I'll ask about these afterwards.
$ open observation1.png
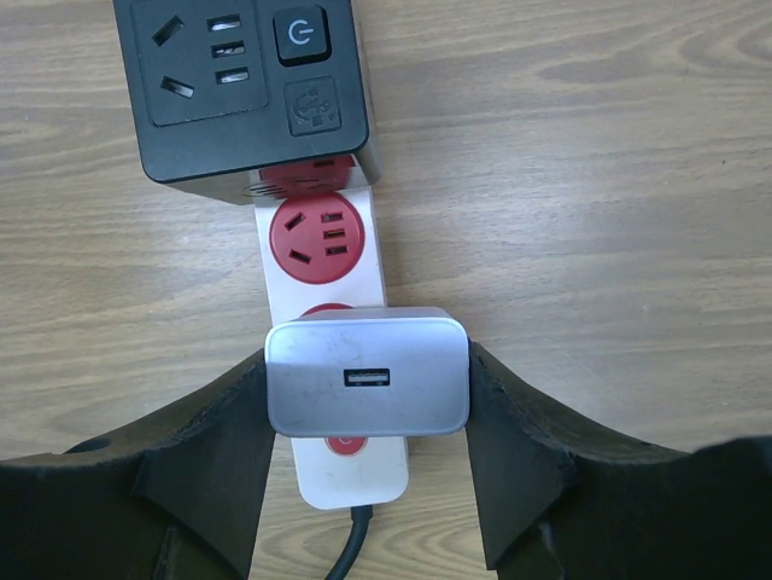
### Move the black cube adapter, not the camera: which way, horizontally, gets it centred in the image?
right

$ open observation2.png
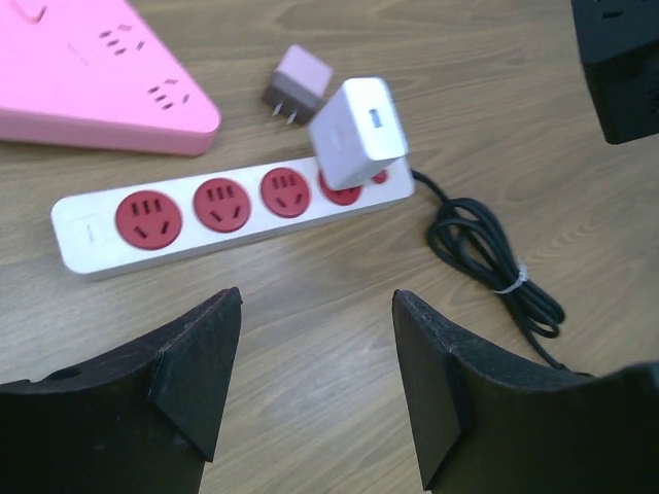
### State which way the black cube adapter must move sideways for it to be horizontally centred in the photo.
left

